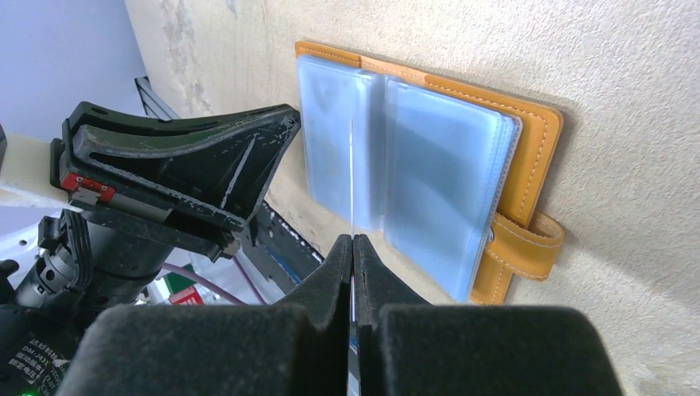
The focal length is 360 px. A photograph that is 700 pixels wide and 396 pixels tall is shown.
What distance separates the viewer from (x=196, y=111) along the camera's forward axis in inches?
16.75

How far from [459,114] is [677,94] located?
0.206 ft

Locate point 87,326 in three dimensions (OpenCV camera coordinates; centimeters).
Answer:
(-14.7, 6.7, 19.3)

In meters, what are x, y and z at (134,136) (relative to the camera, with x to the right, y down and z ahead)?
(-0.116, -0.035, 0.185)

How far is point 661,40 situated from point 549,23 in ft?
0.10

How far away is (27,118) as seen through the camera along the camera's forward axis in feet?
1.75

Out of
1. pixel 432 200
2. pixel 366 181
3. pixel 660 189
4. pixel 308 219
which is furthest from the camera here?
pixel 308 219

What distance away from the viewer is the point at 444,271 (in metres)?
0.18

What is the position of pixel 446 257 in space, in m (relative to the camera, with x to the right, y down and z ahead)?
(0.043, 0.026, 0.172)

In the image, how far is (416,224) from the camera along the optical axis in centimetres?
18.2

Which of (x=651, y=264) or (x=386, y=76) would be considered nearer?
(x=651, y=264)

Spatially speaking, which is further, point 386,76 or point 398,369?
point 386,76

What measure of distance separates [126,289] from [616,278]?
0.790 feet

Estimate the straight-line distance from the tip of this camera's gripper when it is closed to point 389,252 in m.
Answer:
0.09

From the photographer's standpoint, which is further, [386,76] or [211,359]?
[386,76]

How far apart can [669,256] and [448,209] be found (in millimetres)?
76

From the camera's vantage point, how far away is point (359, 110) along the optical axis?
17.7cm

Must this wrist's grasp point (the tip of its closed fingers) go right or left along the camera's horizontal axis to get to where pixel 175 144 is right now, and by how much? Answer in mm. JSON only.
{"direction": "left", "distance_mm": 95}

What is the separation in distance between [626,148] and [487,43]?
0.06m

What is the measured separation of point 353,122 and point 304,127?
0.163 ft

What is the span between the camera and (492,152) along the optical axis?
0.430ft

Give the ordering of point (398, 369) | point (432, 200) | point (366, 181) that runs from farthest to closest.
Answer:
point (366, 181)
point (432, 200)
point (398, 369)

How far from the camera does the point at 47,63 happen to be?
1.684 ft

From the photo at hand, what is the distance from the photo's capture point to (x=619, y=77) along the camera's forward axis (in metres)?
0.10

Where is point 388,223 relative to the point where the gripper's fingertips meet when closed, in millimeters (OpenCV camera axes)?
(19, -4, 53)

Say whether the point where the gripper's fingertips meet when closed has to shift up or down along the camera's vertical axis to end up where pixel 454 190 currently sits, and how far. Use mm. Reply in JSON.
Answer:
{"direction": "up", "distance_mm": 21}

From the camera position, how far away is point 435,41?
0.478 feet
